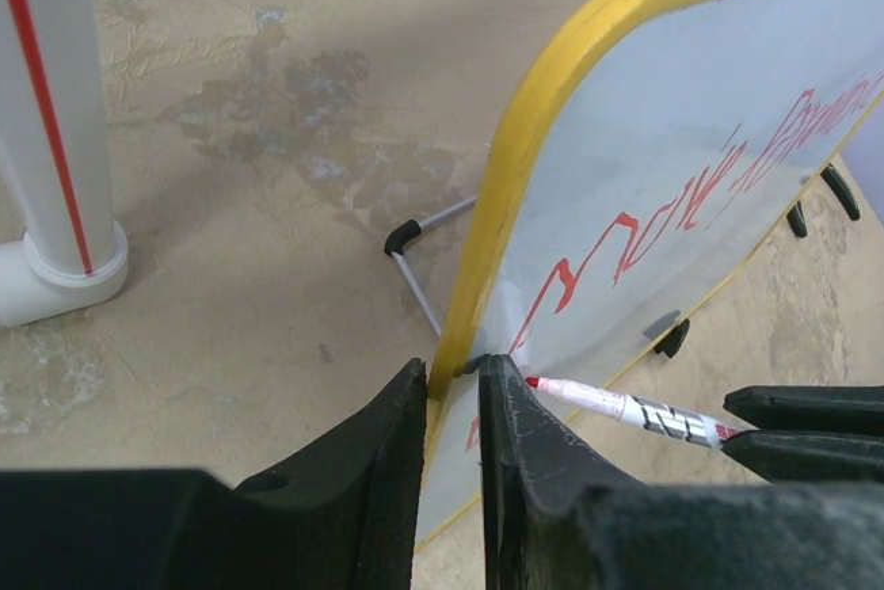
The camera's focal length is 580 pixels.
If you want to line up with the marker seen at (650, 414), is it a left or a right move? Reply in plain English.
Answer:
Horizontally, the marker seen at (650, 414) is offset from the gripper to the right.
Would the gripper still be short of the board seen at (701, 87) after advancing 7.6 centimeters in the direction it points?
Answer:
No.
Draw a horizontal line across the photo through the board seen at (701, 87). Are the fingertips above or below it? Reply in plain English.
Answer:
The fingertips appear below the board seen at (701, 87) in the photo.
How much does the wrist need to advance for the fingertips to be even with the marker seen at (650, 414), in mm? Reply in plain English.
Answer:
Along the gripper's pointing direction, the marker seen at (650, 414) lies ahead of the fingertips by 10 millimeters.
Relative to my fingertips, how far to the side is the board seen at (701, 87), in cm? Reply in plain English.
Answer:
The left/right gap between the gripper fingers and the board seen at (701, 87) measures 5 centimeters to the right.
